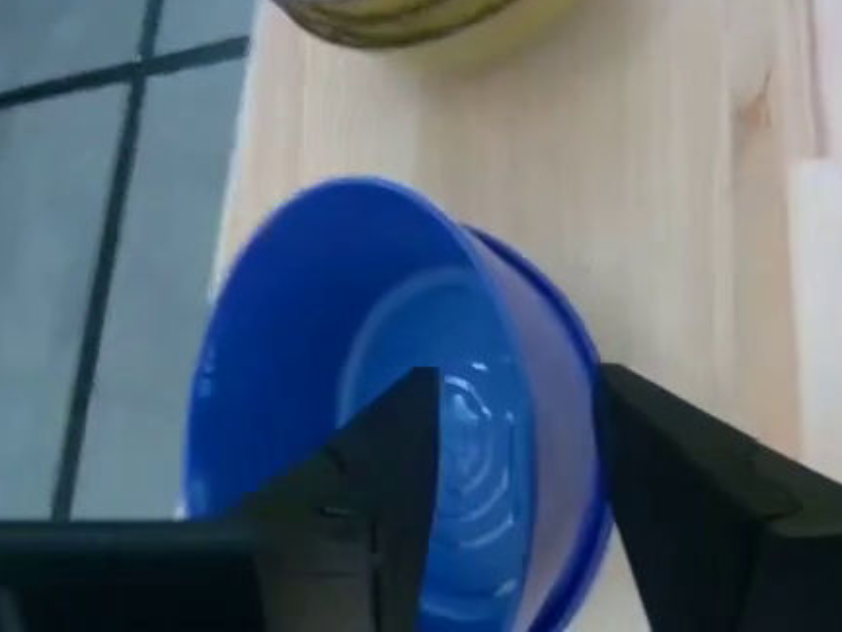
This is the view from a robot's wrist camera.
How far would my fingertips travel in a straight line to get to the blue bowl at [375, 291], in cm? 8.6 centimetres
